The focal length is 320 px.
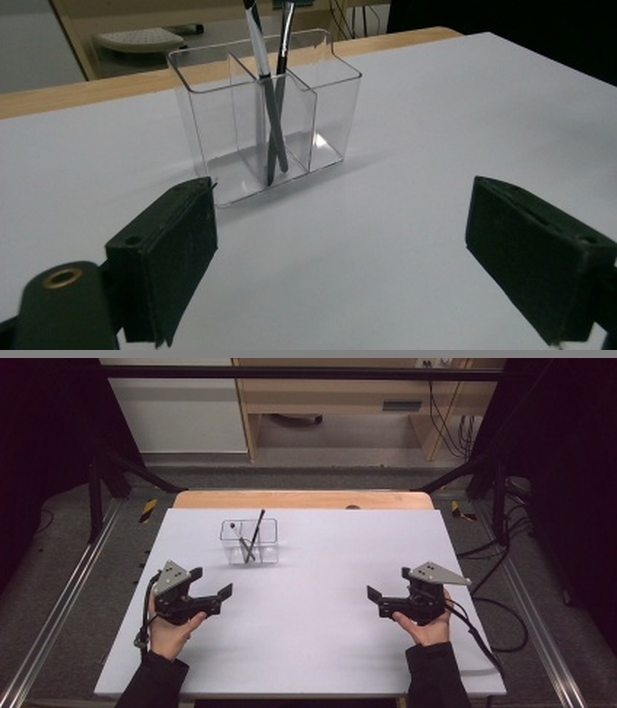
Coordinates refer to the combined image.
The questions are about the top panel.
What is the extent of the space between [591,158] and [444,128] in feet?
0.503

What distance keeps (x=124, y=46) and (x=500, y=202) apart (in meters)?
1.911

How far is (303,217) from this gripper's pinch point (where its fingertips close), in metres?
0.136

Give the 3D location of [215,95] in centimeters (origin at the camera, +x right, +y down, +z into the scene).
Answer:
(-5.5, -4.7, 18.5)

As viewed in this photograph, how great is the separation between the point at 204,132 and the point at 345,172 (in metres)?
0.136

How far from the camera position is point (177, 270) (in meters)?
0.073

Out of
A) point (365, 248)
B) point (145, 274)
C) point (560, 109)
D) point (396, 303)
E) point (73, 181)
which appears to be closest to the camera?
point (145, 274)

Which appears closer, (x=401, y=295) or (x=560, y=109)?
(x=401, y=295)

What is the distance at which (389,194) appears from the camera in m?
0.272

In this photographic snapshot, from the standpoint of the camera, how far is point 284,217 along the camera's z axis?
0.245 metres

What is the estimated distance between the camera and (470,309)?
20.3 centimetres

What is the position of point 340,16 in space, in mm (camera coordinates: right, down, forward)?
(165, -814, 1619)

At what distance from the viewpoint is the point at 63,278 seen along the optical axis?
2.43 inches

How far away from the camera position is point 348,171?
0.289m

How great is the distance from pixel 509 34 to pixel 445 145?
1108mm

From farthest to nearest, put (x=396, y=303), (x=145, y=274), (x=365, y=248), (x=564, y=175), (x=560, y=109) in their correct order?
(x=560, y=109) → (x=564, y=175) → (x=365, y=248) → (x=396, y=303) → (x=145, y=274)

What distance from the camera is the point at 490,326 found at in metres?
0.196

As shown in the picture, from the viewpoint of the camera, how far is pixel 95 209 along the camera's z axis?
238 millimetres

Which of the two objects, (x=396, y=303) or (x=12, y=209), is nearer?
(x=396, y=303)

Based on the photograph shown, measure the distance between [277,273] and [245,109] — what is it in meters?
0.109

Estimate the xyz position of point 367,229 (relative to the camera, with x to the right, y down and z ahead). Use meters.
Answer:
(0.045, 0.042, 0.243)

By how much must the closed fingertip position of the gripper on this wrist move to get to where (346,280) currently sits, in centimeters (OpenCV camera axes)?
(1.6, 6.3, 9.8)

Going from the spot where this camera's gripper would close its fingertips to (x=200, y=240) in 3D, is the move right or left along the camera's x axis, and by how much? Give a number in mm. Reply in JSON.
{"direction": "left", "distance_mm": 40}

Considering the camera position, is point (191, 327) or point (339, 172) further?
point (339, 172)

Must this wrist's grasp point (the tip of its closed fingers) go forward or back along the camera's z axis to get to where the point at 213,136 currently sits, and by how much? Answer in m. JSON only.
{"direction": "forward", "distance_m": 0.089}

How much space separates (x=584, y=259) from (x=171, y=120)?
1.103ft

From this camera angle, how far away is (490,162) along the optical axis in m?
0.314
